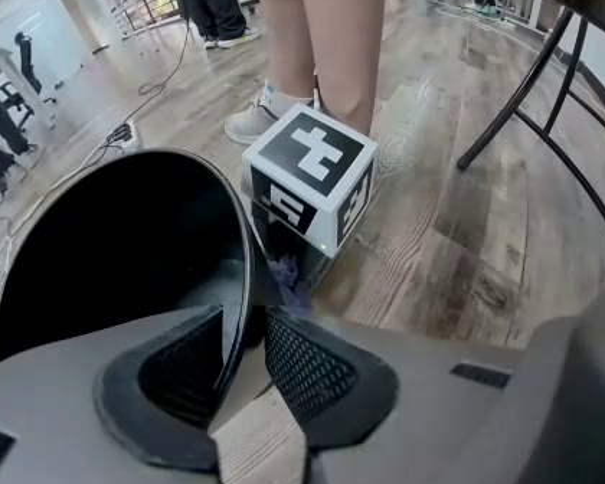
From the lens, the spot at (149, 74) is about 35 inches away.
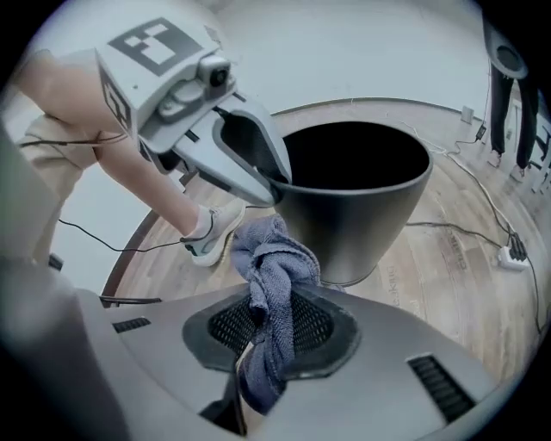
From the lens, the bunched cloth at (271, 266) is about 4 inches away.
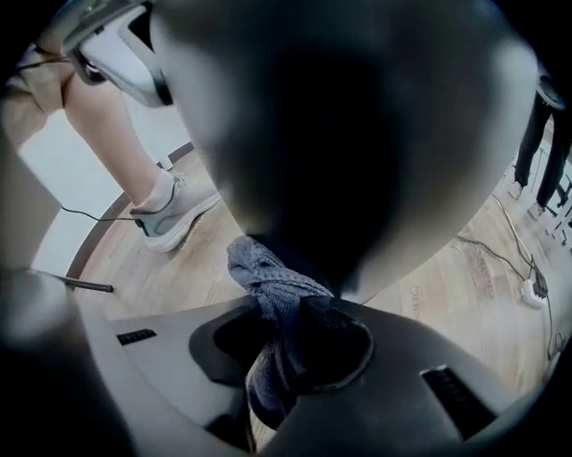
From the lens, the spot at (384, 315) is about 2 inches away.
